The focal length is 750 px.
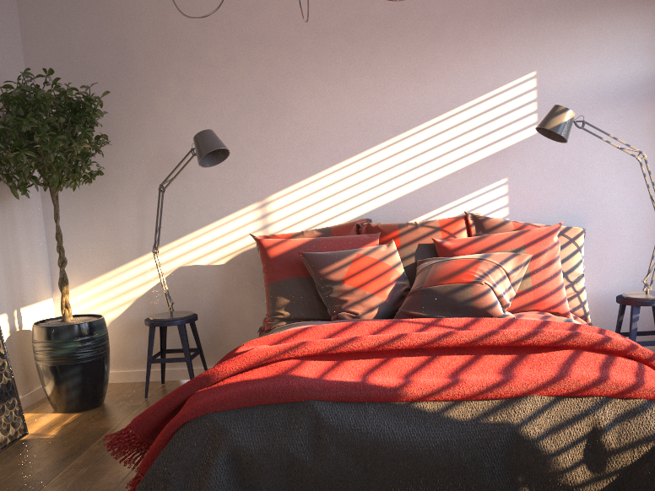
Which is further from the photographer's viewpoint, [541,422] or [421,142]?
[421,142]

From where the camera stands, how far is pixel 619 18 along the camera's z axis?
4616 mm

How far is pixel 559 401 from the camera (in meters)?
2.63

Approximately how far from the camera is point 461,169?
4792 mm

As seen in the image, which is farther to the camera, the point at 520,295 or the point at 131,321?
the point at 131,321

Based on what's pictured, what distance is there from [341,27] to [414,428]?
297 centimetres

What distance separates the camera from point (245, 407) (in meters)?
2.77

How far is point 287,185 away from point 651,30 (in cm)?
243

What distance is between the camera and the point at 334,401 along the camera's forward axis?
8.95ft

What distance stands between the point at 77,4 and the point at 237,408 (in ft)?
10.9

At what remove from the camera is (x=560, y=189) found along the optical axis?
474 centimetres

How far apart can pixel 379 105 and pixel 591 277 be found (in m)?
1.75

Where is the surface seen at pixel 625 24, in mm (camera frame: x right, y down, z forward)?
(1812, -1345, 4615)

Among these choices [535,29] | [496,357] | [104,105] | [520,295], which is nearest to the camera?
[496,357]

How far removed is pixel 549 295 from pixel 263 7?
99.5 inches

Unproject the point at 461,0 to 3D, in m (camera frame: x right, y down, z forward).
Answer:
(0.83, -1.51, 4.71)

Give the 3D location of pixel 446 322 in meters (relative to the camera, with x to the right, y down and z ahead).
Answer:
(0.52, 0.34, 3.23)

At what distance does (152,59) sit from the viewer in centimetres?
494

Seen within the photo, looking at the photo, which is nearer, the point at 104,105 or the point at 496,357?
the point at 496,357

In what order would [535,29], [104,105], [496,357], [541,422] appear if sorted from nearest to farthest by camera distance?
1. [541,422]
2. [496,357]
3. [535,29]
4. [104,105]

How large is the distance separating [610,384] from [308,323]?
5.61 feet

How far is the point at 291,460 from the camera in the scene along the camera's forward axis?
261cm

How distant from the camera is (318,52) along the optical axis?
4826mm
